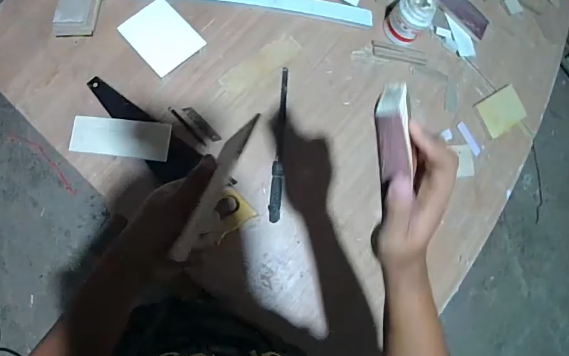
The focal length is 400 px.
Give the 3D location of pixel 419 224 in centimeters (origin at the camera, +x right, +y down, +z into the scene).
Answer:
(11.5, 3.9, 31.9)

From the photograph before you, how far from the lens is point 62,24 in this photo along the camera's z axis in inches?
25.74

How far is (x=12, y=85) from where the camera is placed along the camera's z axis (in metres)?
0.672

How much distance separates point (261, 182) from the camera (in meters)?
0.741

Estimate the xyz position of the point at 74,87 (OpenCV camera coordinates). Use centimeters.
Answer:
(-41.3, -18.6, 69.3)

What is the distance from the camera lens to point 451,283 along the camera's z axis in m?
0.807

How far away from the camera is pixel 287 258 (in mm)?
736

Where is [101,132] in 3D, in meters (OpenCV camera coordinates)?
(-0.347, -0.088, 0.693)

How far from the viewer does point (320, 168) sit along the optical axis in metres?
0.781

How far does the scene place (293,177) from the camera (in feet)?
2.498

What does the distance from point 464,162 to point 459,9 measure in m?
0.403

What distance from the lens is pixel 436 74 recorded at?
2.802 ft

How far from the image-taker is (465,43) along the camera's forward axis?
2.930 feet
